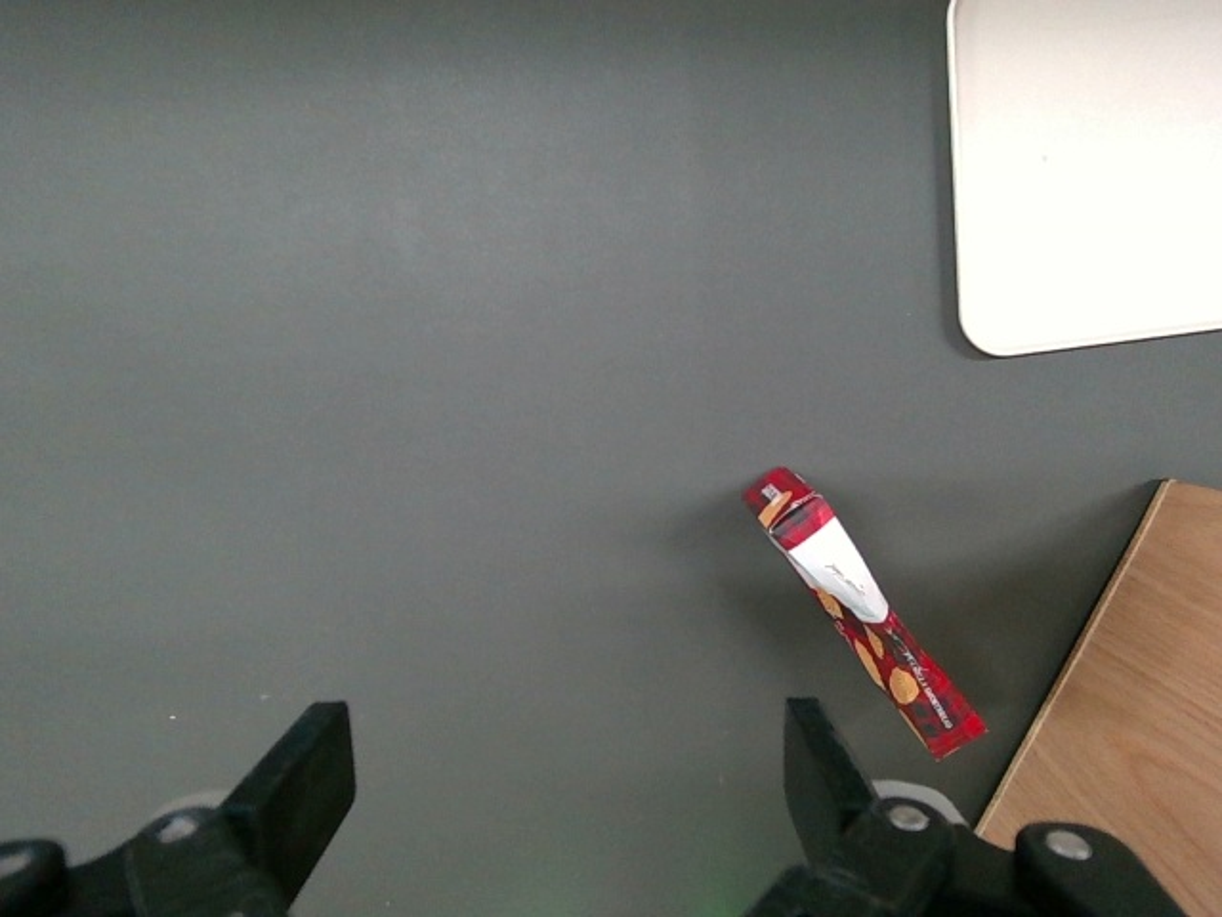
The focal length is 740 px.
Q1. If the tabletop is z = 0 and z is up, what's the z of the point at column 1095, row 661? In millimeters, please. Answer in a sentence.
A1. Relative to the tabletop, the height of the point at column 1095, row 661 is 33 millimetres.

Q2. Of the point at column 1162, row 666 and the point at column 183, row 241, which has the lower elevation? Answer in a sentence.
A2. Of the point at column 1162, row 666 and the point at column 183, row 241, the point at column 183, row 241 is lower.

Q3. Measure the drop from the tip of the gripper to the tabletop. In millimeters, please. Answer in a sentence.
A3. To bring its tips level with the tabletop, the hand must descend 405 millimetres.

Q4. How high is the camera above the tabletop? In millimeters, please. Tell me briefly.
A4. The camera is 554 millimetres above the tabletop.

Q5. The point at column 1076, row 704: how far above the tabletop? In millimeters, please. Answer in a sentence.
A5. Measured up from the tabletop, the point at column 1076, row 704 is at 36 millimetres.

